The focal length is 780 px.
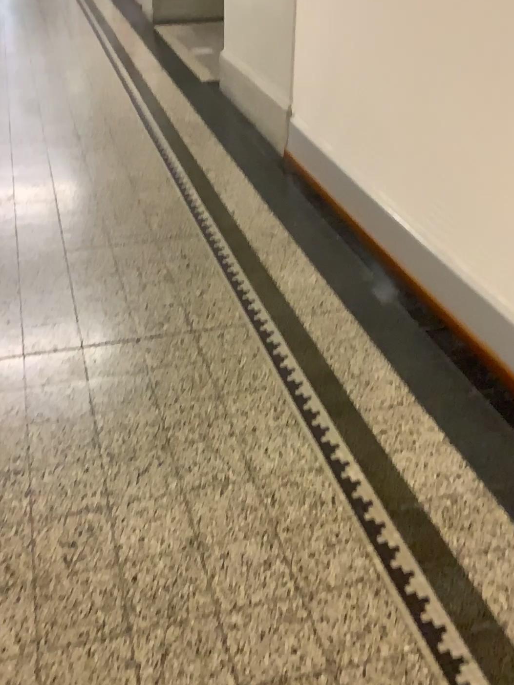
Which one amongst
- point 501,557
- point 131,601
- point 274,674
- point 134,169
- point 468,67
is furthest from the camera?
point 134,169

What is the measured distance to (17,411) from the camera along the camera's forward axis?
7.98ft

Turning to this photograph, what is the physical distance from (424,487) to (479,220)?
98 centimetres

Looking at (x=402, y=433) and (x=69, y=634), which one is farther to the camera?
(x=402, y=433)

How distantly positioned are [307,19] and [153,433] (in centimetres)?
252

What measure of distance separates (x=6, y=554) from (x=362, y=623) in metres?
0.88

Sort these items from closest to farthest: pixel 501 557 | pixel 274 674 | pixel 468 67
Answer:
pixel 274 674, pixel 501 557, pixel 468 67

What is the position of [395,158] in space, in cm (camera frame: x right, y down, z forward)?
(57, -75, 321)

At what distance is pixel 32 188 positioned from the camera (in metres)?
4.02

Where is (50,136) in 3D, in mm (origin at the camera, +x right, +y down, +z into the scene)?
(-1267, -1264, 4715)

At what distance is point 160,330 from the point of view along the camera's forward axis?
285 cm

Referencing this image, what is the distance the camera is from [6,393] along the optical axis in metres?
2.51

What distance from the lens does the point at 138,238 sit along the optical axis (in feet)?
11.5

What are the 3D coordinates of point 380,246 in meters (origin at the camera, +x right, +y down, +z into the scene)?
(0.53, -0.42, 3.40)

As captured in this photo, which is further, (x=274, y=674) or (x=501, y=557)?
(x=501, y=557)

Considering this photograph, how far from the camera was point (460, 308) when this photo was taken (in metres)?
2.76

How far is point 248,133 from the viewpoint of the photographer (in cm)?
482

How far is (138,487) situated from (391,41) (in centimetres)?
203

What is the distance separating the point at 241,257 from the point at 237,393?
38.7 inches

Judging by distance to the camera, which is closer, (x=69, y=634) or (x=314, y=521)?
(x=69, y=634)

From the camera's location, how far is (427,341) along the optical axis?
111 inches

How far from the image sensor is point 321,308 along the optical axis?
2994 mm

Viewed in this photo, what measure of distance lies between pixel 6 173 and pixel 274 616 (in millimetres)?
3176
